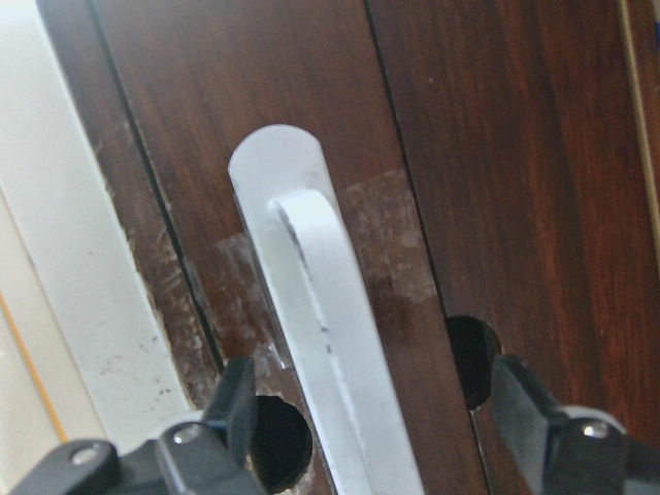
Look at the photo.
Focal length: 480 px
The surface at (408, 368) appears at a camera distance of 17.5 centimeters.
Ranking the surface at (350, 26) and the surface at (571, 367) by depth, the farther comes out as the surface at (571, 367).
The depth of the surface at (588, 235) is 18.8 centimeters.
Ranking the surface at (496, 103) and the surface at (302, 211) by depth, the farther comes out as the surface at (496, 103).
